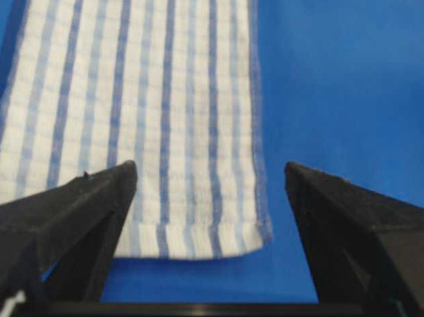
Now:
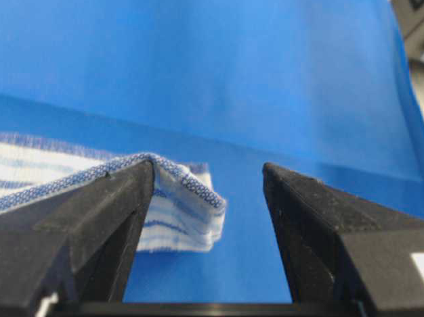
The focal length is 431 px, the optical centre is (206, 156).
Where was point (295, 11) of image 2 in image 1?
out of view
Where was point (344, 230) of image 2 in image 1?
on the gripper
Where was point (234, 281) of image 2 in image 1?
[294, 7]
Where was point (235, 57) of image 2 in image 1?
out of view
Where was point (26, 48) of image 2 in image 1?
out of view
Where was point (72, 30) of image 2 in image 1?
out of view
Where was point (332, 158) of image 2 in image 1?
out of view
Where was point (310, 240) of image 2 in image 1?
on the gripper
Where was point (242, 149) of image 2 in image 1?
out of view
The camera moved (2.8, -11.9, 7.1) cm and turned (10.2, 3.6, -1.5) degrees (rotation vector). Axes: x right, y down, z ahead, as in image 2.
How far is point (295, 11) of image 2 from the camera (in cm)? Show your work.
Match in image 1: out of view, so can't triangulate
Estimated depth ≈ 39.5 cm
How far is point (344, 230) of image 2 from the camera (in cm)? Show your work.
Match in image 1: it moves with the camera, so can't triangulate
Estimated depth ≈ 9.5 cm
